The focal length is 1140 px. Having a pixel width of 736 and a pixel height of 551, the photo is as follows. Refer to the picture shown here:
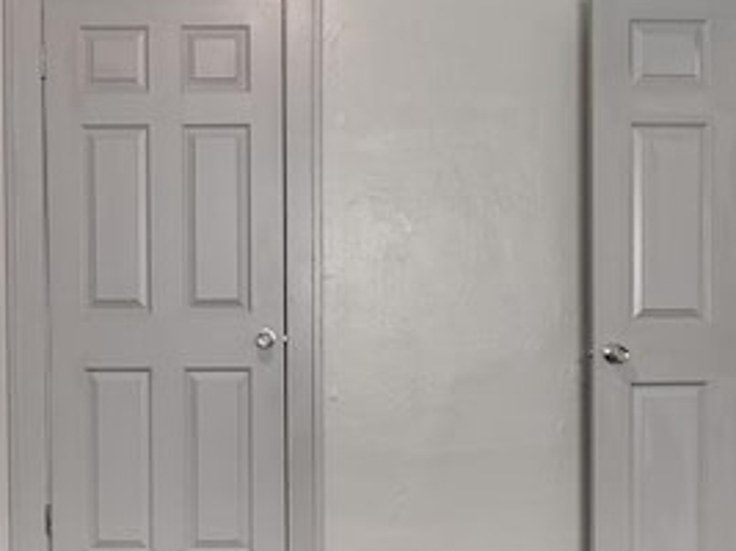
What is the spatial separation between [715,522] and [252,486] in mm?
1514

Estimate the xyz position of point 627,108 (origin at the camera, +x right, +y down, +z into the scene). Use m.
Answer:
(0.81, -0.52, 3.63)

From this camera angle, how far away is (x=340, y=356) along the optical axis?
3855 millimetres

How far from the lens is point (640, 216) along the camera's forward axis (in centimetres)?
362

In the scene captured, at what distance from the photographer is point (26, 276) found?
383 cm

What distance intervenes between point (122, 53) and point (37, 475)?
1.45 meters

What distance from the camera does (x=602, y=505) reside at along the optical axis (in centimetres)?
358

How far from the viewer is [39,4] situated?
12.7ft

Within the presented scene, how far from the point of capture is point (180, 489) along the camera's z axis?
3.84m

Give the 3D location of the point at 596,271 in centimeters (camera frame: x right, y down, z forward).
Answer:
(72, -1, 363)

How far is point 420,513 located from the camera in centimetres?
383

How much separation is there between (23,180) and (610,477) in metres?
2.16

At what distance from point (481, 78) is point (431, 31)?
0.23 m

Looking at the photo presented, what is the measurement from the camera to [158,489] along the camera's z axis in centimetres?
384

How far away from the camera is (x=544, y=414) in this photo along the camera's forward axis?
152 inches

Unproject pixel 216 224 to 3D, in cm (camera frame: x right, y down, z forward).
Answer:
(-51, -17, 388)

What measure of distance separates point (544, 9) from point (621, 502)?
64.9 inches

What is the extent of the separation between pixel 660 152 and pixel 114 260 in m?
1.82
